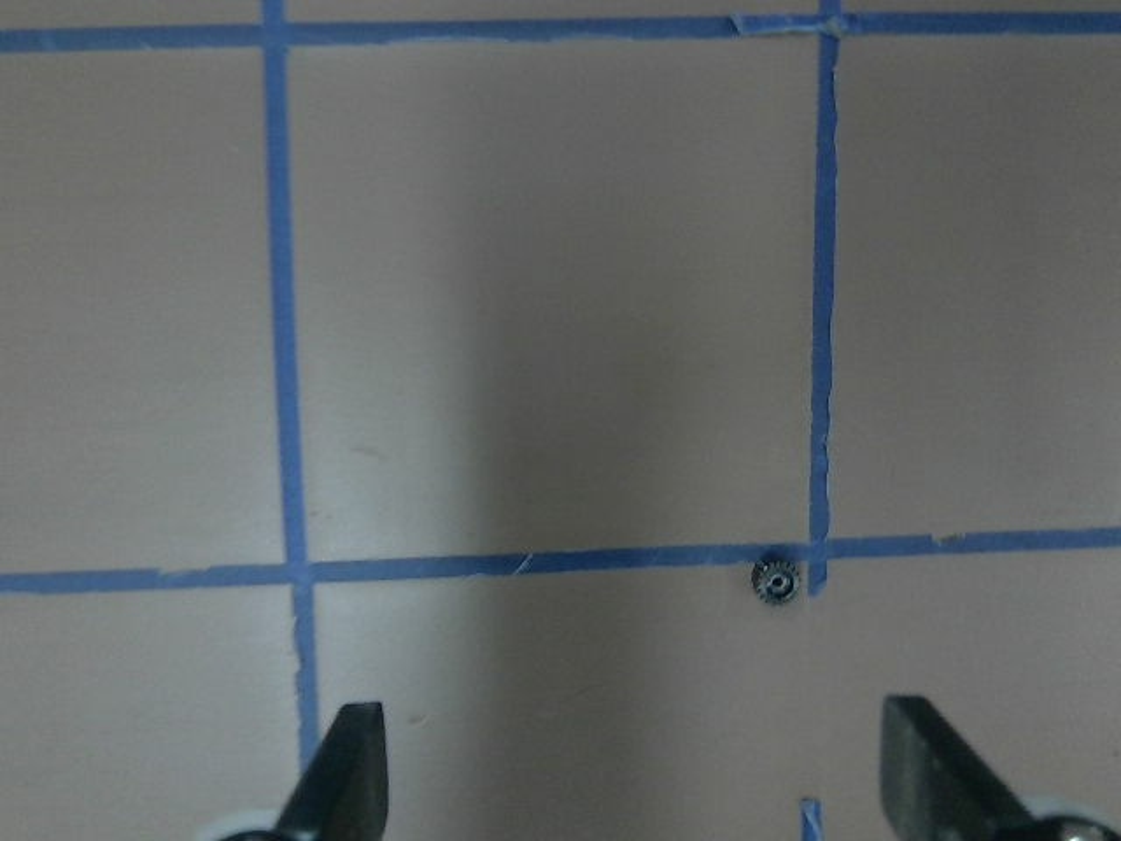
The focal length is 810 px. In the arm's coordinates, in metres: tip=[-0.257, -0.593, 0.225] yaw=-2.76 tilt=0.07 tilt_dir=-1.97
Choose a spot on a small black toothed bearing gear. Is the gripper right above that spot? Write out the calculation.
Small black toothed bearing gear: pixel (776, 579)
Spot straight below the gripper: (572, 516)
Gap right in the image ≈ 0.096 m
Gap up in the image ≈ -0.032 m
Image right, in the arm's axes = (cos(yaw), sin(yaw)) = (cos(-2.76), sin(-2.76)) = (-0.928, -0.372)
Image up, in the arm's axes = (-sin(yaw), cos(yaw)) = (0.372, -0.928)
Move = gap right × image right + gap up × image up = 0.096 × (-0.928, -0.372) + (-0.032) × (0.372, -0.928) = (-0.101, -0.006) m
New position = tip + move = (-0.257, -0.593) + (-0.101, -0.006) = (-0.358, -0.599) m
Distance to move = √((-0.101)² + (-0.006)²) = 0.101 m
Lined up (within 0.02 m)? 0.101 ≥ 0.02, so no
